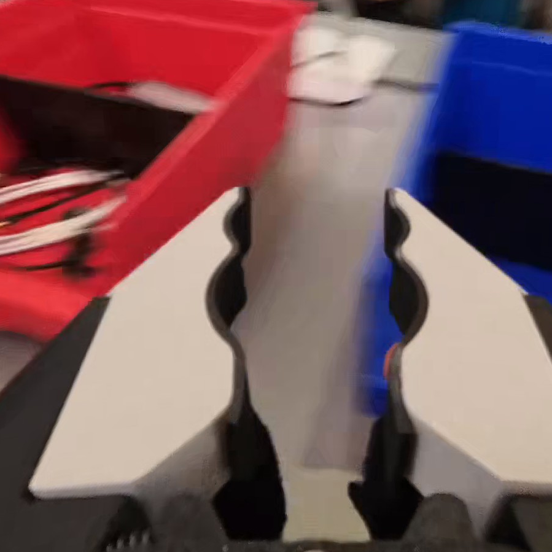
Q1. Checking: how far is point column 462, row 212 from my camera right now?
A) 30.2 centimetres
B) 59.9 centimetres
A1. A

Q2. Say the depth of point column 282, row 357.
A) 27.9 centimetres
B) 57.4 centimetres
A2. A

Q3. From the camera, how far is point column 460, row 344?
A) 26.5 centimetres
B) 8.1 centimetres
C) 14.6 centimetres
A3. B

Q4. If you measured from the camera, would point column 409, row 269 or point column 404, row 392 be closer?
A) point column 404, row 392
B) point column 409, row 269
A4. A

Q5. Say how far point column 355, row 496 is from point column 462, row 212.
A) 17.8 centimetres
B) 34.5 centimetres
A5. A

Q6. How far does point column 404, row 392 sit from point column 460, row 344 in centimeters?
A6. 1.5 centimetres

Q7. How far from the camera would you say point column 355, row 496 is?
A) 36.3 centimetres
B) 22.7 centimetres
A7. B

